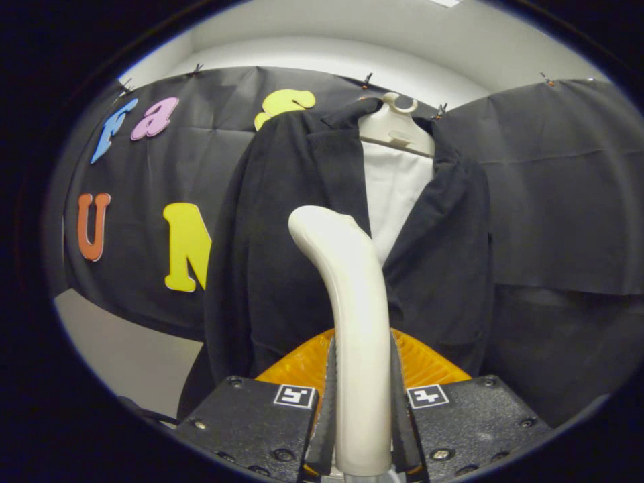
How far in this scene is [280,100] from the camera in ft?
1.801

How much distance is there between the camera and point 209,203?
1.821 ft

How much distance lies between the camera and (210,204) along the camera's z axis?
55.6cm

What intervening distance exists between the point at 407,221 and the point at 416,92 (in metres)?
0.941

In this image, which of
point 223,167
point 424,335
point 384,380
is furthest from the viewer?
point 223,167

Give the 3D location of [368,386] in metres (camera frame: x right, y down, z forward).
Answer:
(0.017, 0.078, 0.077)

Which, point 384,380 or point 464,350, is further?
point 464,350

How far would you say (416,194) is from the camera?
0.244 meters

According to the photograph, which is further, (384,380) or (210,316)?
(210,316)

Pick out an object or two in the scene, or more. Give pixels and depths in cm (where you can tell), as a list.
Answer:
- black jacket [280,255]: 23.7 cm
- cream hanger stand [398,127]
- white panel [394,188]: 24.8 cm
- garment steamer [351,302]: 10.8 cm

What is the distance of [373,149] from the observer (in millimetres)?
254

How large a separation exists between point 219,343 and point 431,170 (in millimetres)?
402

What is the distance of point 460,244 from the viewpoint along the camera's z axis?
0.809ft

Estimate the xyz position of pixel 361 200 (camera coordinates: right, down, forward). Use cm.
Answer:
(4.2, -5.3, 23.3)

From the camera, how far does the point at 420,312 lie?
9.41 inches

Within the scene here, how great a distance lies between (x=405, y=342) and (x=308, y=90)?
0.819 m

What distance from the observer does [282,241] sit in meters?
0.238

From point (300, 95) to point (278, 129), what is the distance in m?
0.483
